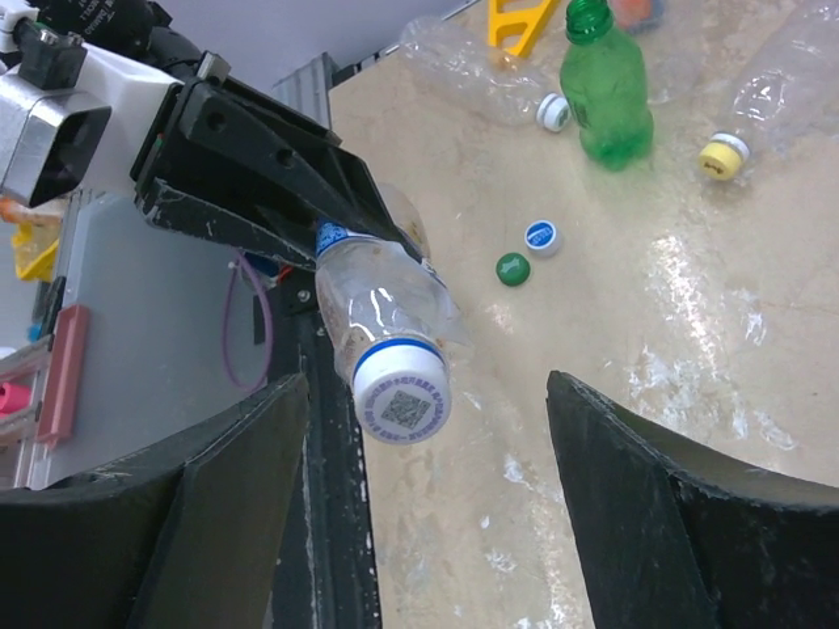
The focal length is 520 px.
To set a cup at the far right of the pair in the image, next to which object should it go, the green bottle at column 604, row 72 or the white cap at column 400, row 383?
The green bottle.
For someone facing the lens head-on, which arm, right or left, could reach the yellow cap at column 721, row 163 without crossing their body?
Left.
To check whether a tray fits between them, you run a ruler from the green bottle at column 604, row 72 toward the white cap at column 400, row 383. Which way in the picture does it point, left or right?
Left.
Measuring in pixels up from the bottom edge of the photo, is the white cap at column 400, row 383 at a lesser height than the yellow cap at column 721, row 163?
Yes.
